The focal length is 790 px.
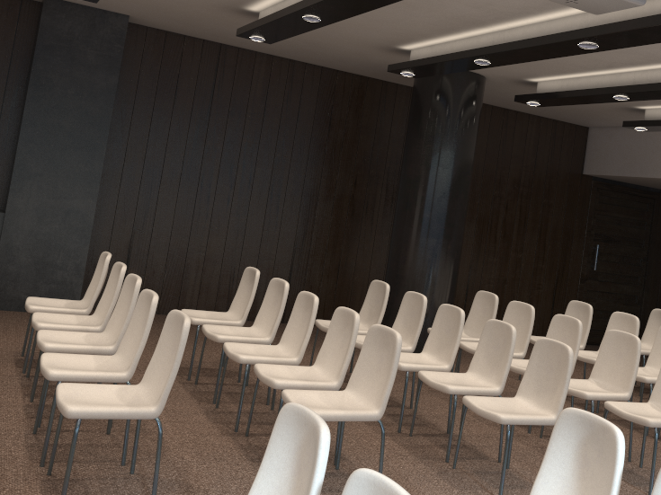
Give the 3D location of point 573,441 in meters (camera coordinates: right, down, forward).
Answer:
(0.98, 0.78, 3.28)

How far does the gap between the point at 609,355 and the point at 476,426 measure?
1182 mm

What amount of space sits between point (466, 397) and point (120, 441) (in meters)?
2.10

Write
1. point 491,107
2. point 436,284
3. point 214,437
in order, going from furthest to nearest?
point 491,107
point 436,284
point 214,437

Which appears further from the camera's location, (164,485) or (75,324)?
(75,324)

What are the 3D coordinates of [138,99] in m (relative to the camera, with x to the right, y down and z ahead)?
(-2.13, -1.64, 8.65)

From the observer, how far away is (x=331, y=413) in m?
4.30

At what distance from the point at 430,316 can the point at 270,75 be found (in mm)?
3384

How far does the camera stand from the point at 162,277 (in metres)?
9.03

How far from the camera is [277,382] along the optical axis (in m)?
4.80

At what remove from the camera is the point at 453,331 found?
6157mm

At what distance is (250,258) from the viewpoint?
9.42 meters

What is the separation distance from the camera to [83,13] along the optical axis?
7.94 metres

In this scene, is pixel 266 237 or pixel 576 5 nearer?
pixel 576 5

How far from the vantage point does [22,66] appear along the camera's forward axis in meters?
8.15

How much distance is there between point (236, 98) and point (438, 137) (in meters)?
2.45

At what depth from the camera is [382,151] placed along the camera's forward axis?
996cm

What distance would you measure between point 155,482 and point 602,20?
13.1 feet

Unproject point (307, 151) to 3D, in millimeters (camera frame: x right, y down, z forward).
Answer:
(-285, -1171, 9541)

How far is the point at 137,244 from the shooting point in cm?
886

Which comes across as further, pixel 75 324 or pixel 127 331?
pixel 75 324

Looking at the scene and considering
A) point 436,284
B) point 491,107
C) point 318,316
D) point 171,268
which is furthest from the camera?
point 491,107

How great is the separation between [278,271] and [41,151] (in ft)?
10.0
